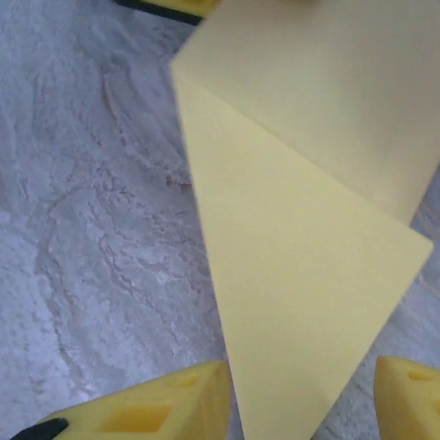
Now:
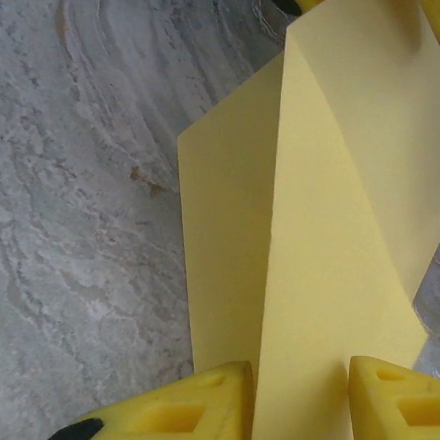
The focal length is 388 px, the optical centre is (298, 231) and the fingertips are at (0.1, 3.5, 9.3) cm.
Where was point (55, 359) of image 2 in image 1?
[144, 312]
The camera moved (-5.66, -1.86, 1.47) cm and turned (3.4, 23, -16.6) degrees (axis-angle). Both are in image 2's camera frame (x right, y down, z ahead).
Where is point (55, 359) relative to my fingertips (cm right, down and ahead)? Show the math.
Match in image 1: (144, 312)
Lens distortion: small
With the camera's turn undone = (144, 312) rotated by (-3.4, -23, 16.6) degrees = (-117, 275)
Shift in x = -117 − 55 = -172 px
Pixels from centre = -117 − 298 = -415 px
Depth = (focal length × move right − pixels from centre × move ahead) / shift = (388 × (-5.66) − (-415) × 1.47) / (-172) = (-2196.08 − (-610.05)) / (-172) = -1586.03 / (-172) = 9.2 cm
Right of the camera = (x − centre x) × depth / focal length = (55 − 298) × 9.2 / 388 = -5.8 cm
Down from the camera = (y − centre y) × depth / focal length = (359 − 231) × 9.2 / 388 = 3.0 cm
From the fingertips = (right, down, depth) − fingertips = (-5.8, 3.0, 9.2) − (0.1, 3.5, 9.3) = (-5.9, -0.5, -0.1) cm
Between the fingers? no
